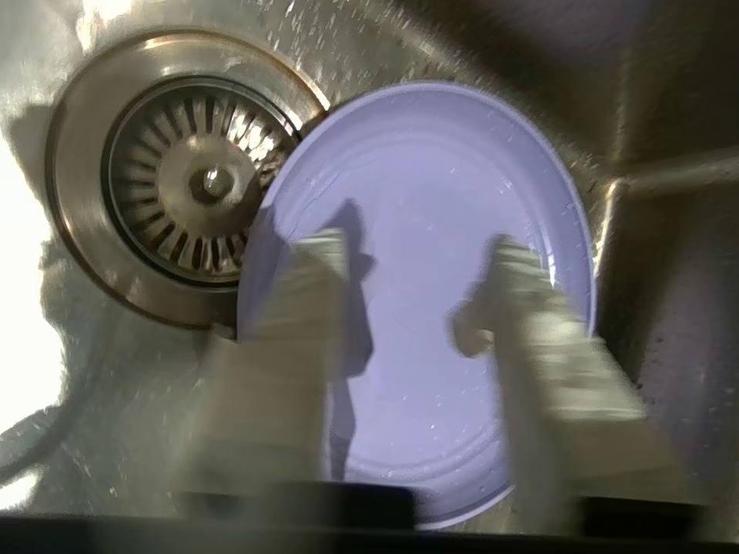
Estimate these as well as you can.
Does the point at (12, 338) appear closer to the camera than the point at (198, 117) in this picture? yes
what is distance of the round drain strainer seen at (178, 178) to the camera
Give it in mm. about 193 mm
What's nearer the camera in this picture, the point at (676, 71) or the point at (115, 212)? the point at (115, 212)
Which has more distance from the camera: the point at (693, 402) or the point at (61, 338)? the point at (693, 402)
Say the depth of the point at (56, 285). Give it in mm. about 173 mm
